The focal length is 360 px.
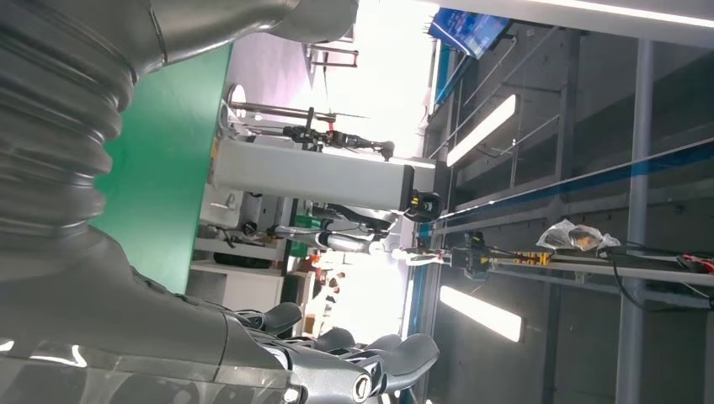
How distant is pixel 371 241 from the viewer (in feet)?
5.85

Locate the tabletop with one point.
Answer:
(163, 168)
